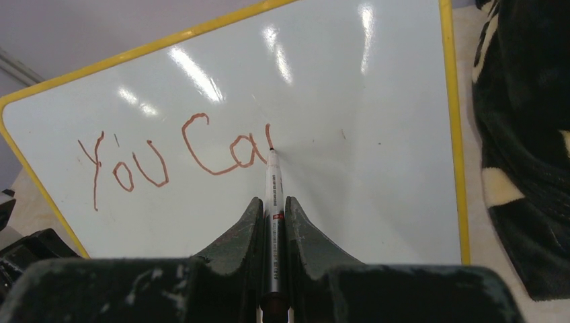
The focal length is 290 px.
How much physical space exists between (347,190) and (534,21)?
24.2 cm

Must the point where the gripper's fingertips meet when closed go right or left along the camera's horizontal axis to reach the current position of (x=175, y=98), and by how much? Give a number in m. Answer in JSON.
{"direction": "left", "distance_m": 0.075}

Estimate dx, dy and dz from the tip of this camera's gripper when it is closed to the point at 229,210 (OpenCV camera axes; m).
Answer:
(-0.042, 0.019, 0.093)

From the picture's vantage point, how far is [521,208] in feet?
0.937

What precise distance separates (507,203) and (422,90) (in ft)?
0.664

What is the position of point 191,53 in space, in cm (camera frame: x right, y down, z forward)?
(-6.3, -7.4, 19.4)

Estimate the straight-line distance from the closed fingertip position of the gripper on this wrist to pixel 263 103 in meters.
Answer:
0.081

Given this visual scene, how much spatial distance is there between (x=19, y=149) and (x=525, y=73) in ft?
1.530

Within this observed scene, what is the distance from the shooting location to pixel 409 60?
174 millimetres

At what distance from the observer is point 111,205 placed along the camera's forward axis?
0.260 meters

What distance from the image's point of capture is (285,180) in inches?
8.78

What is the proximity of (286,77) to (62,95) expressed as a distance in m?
0.175

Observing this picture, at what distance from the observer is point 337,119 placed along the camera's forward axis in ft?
0.645

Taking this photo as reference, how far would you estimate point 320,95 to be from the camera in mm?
191

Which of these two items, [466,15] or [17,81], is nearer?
[466,15]

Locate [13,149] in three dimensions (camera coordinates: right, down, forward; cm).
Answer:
(-23.3, -1.2, 24.6)

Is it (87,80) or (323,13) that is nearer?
(323,13)

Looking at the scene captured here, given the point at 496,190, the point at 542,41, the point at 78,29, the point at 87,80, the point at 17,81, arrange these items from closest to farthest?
the point at 87,80 → the point at 542,41 → the point at 496,190 → the point at 78,29 → the point at 17,81

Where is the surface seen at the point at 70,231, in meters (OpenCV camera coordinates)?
(-0.211, 0.066, 0.281)

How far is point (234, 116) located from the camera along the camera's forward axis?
0.680 ft

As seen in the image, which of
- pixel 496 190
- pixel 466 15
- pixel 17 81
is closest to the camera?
pixel 496 190

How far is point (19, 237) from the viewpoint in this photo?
307 millimetres

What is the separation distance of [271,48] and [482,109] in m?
0.282

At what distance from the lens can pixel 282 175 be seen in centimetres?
22.2

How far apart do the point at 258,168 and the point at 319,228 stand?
0.071 m

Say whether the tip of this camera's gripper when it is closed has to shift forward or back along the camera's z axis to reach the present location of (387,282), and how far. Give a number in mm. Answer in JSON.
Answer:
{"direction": "back", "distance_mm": 117}

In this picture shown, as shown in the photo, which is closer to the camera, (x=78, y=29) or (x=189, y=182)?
(x=189, y=182)
